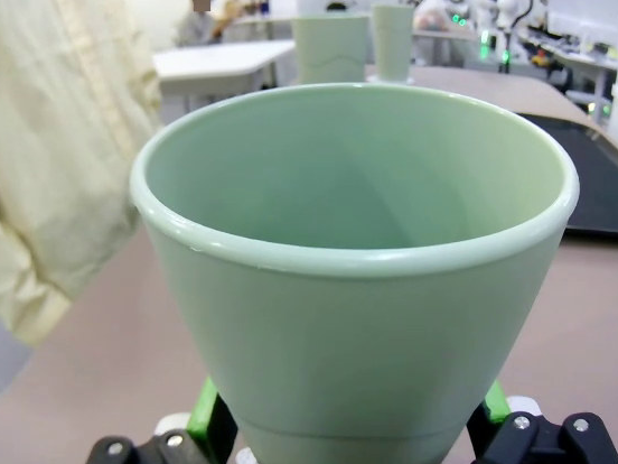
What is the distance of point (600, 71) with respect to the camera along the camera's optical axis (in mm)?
1803

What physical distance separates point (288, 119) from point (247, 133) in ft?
0.043

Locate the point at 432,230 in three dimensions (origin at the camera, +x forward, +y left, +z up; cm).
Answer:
(12.5, -3.9, 0.1)

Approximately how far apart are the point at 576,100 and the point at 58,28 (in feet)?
10.666

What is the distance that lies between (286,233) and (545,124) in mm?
584

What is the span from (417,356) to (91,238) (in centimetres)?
53.3

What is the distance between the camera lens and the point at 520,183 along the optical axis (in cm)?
9.1

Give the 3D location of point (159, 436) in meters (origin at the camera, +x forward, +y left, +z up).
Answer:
(0.100, 0.042, -0.057)

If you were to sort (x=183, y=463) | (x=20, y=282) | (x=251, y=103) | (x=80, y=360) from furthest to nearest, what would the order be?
(x=20, y=282) > (x=80, y=360) > (x=251, y=103) > (x=183, y=463)

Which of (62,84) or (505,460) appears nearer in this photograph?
(505,460)

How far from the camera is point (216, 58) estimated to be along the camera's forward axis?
1225mm

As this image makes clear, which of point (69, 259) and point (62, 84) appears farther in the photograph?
point (69, 259)

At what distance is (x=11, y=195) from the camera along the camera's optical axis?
405 mm

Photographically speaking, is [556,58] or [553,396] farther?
[556,58]

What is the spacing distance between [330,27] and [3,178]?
16.39 inches

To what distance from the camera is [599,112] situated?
1.985 meters

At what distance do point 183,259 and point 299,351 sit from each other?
0.080 feet

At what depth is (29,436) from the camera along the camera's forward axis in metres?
0.178

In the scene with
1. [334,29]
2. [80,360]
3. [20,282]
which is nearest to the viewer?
[80,360]

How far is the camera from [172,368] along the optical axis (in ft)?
0.742

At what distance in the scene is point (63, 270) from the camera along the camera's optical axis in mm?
477

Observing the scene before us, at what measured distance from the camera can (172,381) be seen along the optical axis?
21.8 cm

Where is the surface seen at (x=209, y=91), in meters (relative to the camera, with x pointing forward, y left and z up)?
(1.072, 0.278, 0.391)
